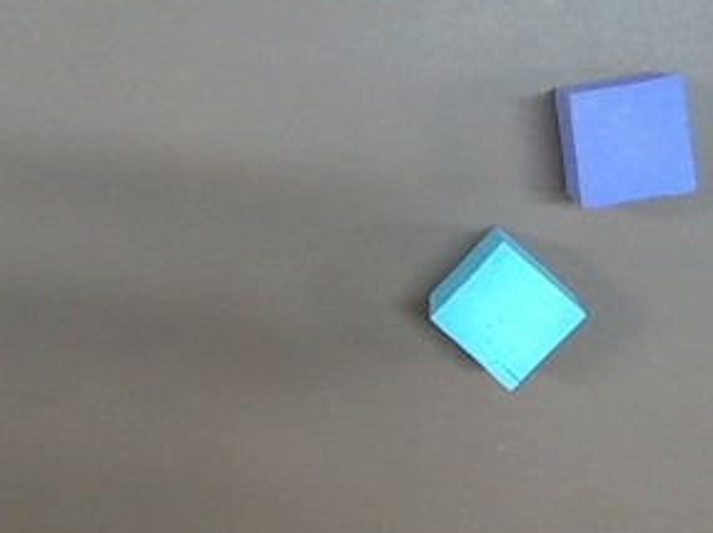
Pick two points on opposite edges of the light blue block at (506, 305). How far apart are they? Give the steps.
Actual size ≈ 6.2 cm
Edge pixels: (464, 348), (545, 267)
Apparent size = √((545 − 464)² + (348 − 267)²) = 115 px
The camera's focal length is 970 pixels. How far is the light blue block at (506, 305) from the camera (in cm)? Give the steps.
Depth = focal length × actual size ÷ apparent size = 970 × 6.2 ÷ 115 = 52.3 cm
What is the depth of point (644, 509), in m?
0.59
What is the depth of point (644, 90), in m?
0.49
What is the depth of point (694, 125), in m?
0.55
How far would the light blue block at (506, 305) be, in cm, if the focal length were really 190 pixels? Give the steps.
Depth = focal length × actual size ÷ apparent size = 190 × 6.2 ÷ 115 = 10.2 cm
